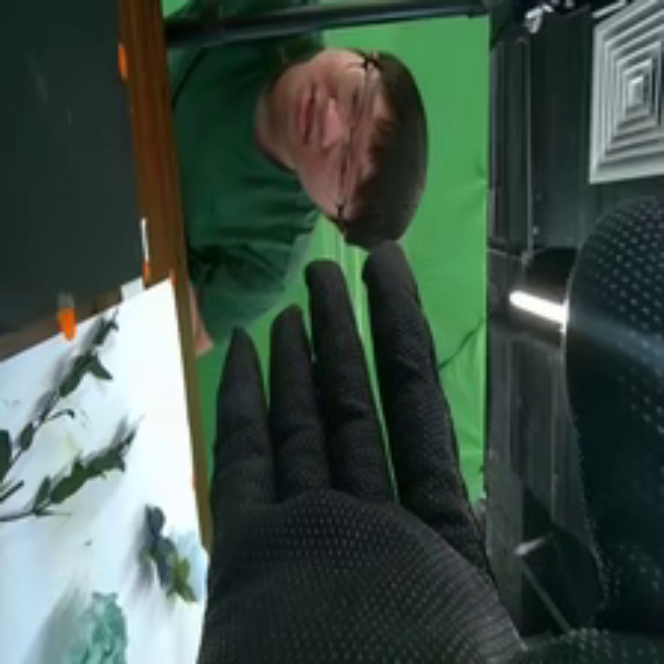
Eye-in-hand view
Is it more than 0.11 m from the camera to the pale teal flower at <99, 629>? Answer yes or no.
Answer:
yes
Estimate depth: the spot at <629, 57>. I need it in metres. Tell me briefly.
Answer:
It's roughly 1.49 m from the lens.
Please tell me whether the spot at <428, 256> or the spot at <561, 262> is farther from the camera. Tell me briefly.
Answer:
The spot at <561, 262>, by depth.
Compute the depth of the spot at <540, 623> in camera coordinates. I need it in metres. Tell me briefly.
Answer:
Looks like 2.53 m.
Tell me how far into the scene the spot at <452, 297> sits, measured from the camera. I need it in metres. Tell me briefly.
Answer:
Roughly 1.33 m from the viewpoint.
